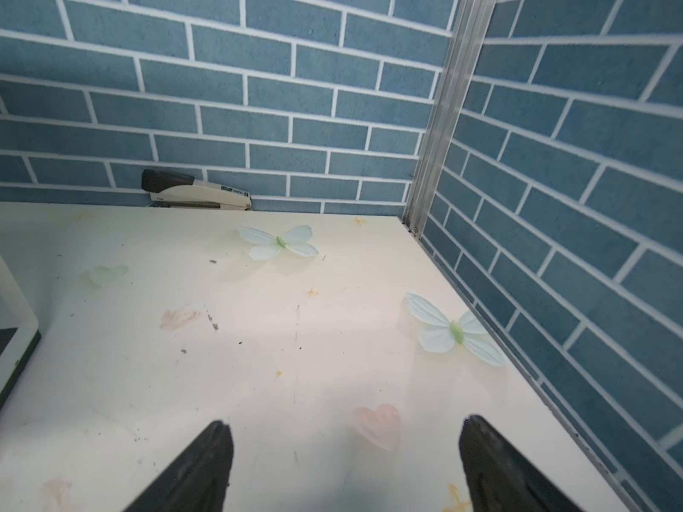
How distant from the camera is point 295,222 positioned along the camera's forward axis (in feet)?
1.454

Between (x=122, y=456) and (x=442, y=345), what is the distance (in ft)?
0.868

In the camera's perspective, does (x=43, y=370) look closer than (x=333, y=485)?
No

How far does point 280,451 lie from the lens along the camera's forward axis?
188mm

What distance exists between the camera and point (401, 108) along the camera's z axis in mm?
451

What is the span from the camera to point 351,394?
23.2 cm

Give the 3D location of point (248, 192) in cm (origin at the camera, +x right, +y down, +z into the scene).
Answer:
(-14.9, -9.5, 46.4)

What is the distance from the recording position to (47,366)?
0.676 ft

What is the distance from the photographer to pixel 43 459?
6.34 inches

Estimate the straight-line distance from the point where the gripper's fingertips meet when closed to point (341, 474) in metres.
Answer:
0.120

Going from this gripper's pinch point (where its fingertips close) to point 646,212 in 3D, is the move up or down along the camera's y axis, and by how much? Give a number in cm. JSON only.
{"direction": "up", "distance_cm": 8.9}

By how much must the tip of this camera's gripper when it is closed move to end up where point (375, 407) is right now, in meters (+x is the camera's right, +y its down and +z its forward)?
(0.027, 0.058, 0.132)

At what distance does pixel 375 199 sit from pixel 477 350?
304 millimetres

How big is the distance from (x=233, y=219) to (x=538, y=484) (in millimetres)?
421

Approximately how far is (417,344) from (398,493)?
0.420 feet

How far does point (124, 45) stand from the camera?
33.9 centimetres

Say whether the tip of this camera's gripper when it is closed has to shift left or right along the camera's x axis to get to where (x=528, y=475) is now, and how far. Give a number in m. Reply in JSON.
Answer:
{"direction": "right", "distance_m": 0.045}

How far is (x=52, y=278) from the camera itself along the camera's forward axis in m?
0.275

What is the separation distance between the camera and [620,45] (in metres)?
0.272

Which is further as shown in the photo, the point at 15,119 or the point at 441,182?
the point at 441,182

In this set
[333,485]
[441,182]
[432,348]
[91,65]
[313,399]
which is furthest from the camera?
[441,182]

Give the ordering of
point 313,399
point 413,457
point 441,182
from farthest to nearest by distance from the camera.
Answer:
point 441,182 > point 313,399 > point 413,457

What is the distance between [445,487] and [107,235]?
0.411 meters

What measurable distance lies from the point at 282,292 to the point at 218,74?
27.8 centimetres

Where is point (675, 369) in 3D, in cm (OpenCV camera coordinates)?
(26.5, 8.4, 22.9)

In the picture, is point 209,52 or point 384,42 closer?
point 209,52

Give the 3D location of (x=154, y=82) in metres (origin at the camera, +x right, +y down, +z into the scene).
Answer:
(-0.235, -0.203, 0.364)
